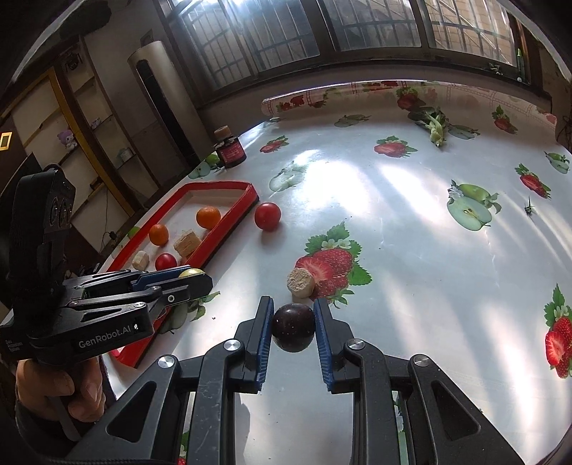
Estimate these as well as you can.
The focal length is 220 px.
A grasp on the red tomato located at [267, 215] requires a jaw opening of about 3.1 cm.
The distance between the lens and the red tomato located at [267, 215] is 25.7 cm.
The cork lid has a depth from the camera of 40.7 cm.
